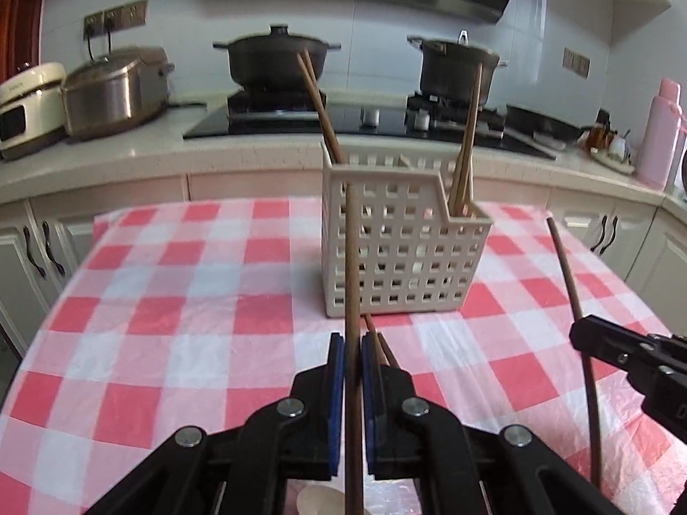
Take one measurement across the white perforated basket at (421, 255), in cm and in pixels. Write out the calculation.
Real span ≈ 16.3 cm
Opposite edges: (403, 142), (409, 311)
Apparent span = sqrt((409 - 403)^2 + (311 - 142)^2) = 169 px
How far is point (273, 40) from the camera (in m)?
0.547
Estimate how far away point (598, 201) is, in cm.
68.1
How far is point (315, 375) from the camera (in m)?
0.096
